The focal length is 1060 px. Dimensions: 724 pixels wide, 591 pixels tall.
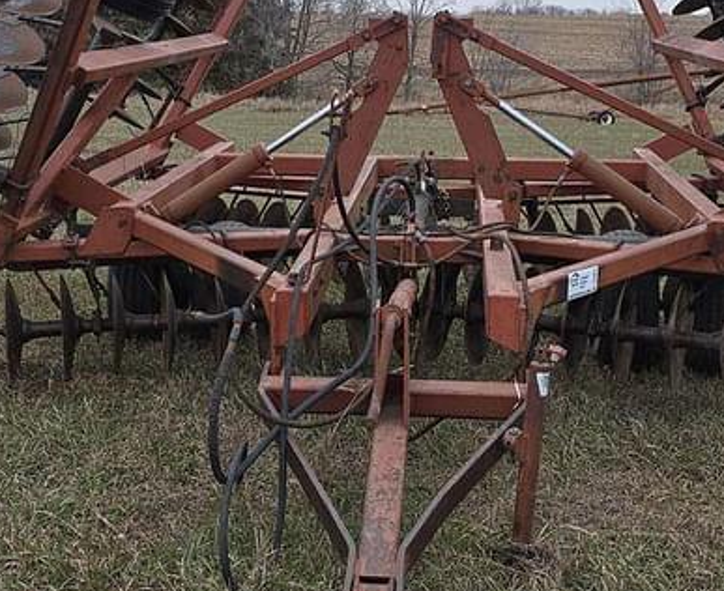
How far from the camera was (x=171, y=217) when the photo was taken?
424cm

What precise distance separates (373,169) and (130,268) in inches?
45.5

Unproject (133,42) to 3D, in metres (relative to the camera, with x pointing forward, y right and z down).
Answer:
(4.87, -1.04, -1.15)

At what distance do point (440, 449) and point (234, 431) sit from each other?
0.76 metres

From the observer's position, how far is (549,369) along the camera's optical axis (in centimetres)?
260

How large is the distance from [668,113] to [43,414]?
18906 mm

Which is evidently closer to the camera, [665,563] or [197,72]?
[665,563]

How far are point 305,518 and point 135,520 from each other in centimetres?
49

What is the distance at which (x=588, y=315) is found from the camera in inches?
173

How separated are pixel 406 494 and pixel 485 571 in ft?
1.75

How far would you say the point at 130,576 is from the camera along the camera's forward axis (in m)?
2.72

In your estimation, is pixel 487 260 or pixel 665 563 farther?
pixel 487 260

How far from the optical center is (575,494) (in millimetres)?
3303

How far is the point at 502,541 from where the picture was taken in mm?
2873

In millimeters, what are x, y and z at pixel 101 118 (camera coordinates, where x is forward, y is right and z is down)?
(4169, -1004, -687)

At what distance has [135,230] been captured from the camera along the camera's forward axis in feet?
12.9

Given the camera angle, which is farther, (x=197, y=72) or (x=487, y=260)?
(x=197, y=72)

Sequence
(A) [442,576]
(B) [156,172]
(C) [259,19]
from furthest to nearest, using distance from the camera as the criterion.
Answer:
(C) [259,19] > (B) [156,172] > (A) [442,576]

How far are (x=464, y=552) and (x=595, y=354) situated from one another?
2.00 m

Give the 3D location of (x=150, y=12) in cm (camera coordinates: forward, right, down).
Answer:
(492, -97, -131)

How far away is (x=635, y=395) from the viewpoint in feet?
13.8

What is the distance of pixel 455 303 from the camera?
4702 millimetres

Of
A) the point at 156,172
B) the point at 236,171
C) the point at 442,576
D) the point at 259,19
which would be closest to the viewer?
the point at 442,576
